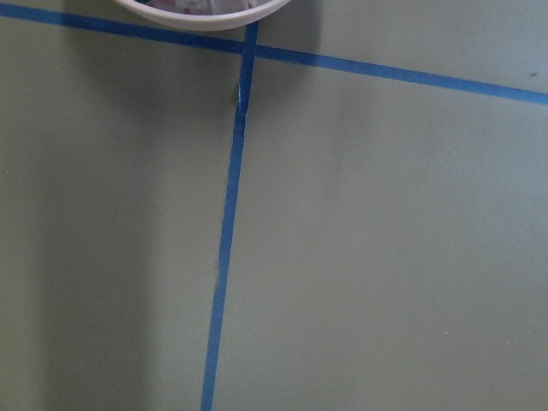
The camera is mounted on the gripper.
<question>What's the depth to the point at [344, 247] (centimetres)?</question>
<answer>35.2 centimetres</answer>
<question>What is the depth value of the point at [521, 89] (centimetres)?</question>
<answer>36.1 centimetres</answer>
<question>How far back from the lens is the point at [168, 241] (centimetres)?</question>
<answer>33.3 centimetres</answer>
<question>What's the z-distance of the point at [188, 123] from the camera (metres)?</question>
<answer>0.327 metres</answer>
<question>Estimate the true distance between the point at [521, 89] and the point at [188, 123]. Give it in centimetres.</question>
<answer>30.1 centimetres</answer>
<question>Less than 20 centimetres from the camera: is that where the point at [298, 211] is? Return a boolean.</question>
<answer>false</answer>
